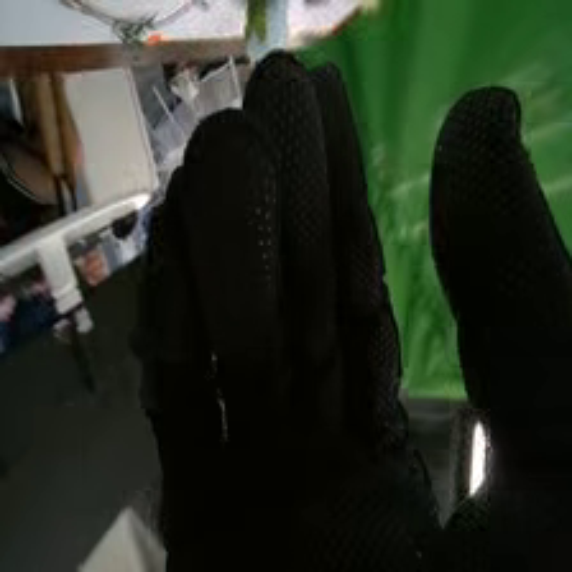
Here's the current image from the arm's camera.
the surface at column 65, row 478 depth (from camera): 0.68 metres
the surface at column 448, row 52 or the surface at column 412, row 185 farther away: The surface at column 412, row 185
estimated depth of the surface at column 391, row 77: 1.27 metres
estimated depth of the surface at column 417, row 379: 1.48 metres
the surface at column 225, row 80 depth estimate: 2.66 metres
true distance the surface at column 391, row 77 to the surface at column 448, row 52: 0.22 metres
